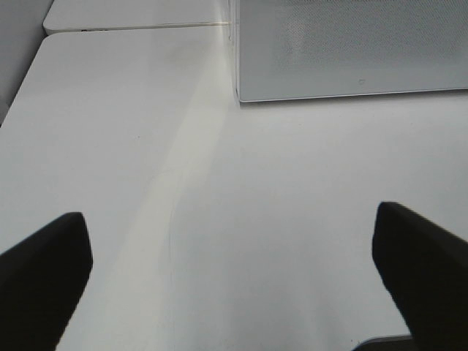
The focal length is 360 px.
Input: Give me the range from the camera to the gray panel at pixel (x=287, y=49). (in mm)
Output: The gray panel at pixel (x=287, y=49) is at a depth of 471 mm.
